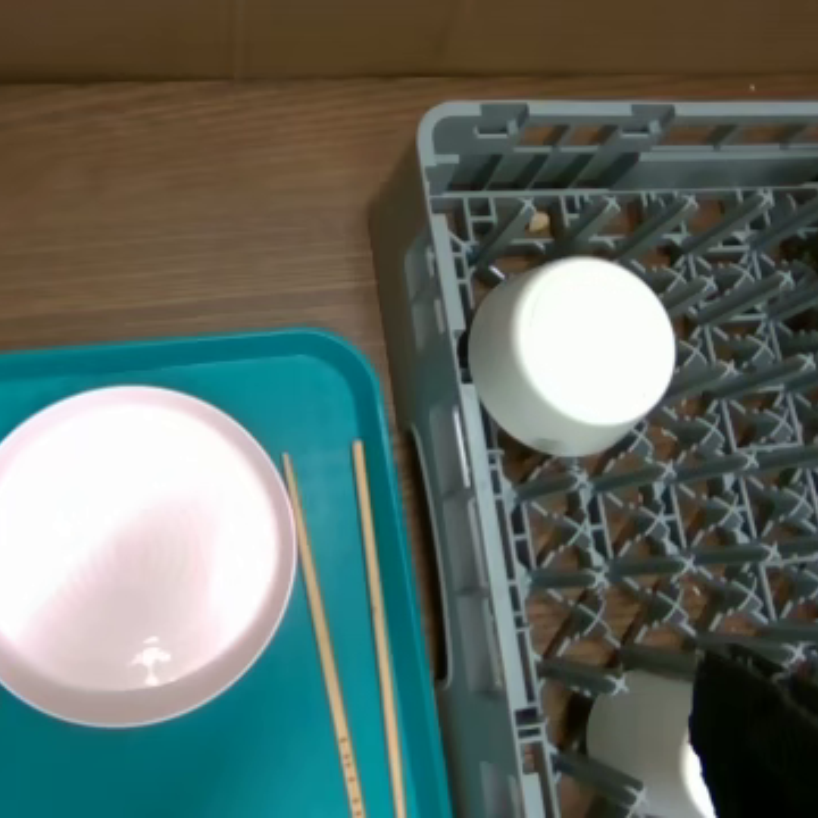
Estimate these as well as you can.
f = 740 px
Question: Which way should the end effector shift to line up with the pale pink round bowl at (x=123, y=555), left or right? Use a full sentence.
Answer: From the hand's current position, the pale pink round bowl at (x=123, y=555) is to the left.

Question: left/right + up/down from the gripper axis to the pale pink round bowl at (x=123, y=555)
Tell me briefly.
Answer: Move 5.1 in left and 7.5 in down.

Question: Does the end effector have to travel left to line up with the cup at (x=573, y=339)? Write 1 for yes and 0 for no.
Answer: 0

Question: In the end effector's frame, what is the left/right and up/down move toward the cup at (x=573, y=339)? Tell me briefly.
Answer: The gripper should go 4.9 in right and 2.7 in down.

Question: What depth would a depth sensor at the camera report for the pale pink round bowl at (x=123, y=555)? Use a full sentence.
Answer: The depth of the pale pink round bowl at (x=123, y=555) is 16.8 in.

